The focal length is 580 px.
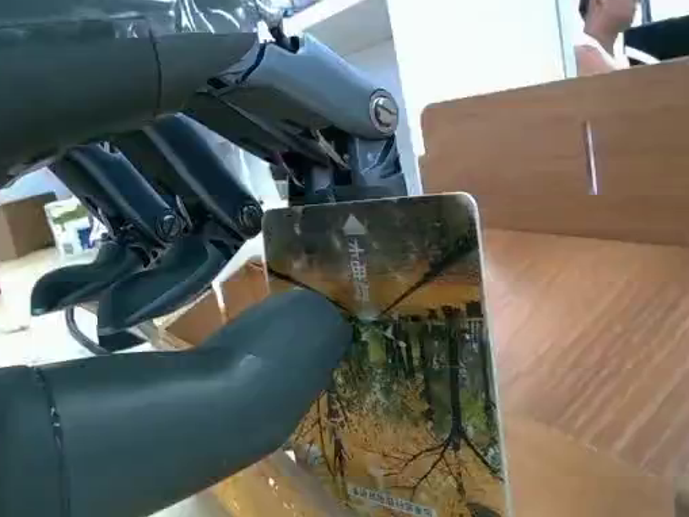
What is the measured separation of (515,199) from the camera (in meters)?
0.279

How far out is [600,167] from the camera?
235 mm

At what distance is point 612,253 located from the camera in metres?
0.237

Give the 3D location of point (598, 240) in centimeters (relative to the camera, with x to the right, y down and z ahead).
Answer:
(11.0, -0.8, 24.9)

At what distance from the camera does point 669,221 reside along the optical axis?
0.722 ft

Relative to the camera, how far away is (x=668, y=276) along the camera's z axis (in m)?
0.210

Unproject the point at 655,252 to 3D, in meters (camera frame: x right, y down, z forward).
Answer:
(0.121, -0.002, 0.224)

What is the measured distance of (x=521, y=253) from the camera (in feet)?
0.887

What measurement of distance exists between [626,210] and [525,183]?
0.050 meters

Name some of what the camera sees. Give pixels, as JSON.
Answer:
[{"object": "card", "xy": [401, 374]}]

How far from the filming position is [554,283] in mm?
238

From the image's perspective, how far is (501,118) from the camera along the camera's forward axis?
10.55 inches
